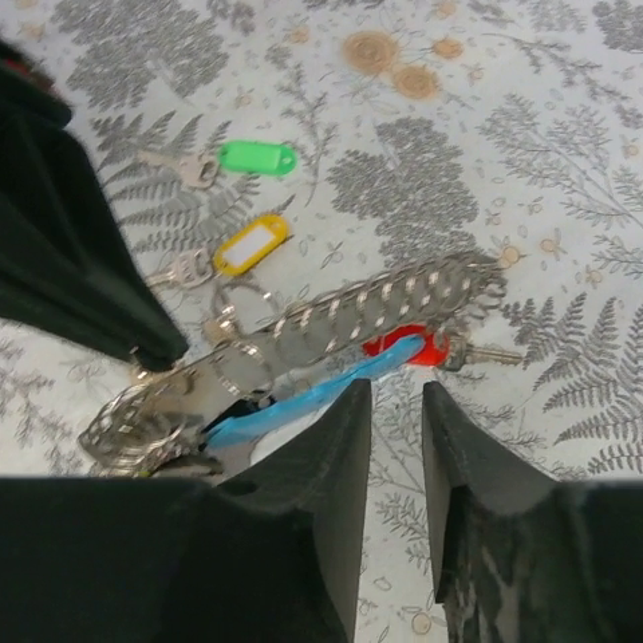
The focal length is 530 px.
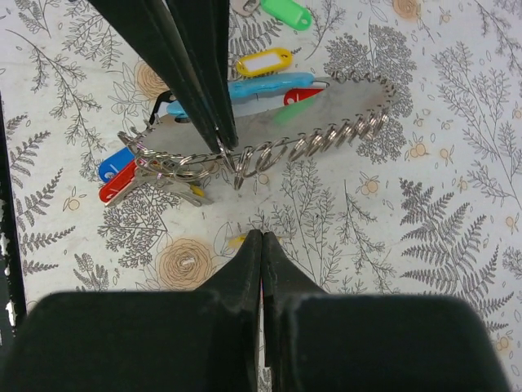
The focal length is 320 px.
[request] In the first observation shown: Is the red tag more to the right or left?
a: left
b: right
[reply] b: right
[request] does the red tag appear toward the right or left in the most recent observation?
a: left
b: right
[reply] a: left
